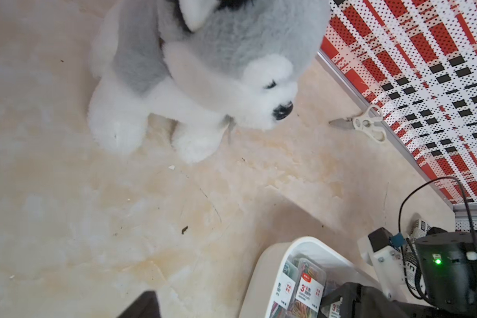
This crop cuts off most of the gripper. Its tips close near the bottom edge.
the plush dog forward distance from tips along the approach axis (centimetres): 9.2
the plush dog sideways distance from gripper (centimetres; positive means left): 2.9
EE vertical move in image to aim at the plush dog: up
